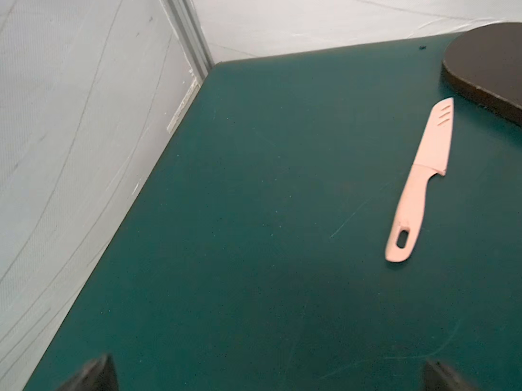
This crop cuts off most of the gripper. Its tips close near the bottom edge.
- For the pink plastic knife, what's the left/right correction for the gripper?
- Lining my fingers up with the pink plastic knife takes a sideways move of 154 mm to the right.
- How far must the end effector move forward until its tips are level with the pink plastic knife?
- To be level with the pink plastic knife, the gripper must still advance 223 mm.
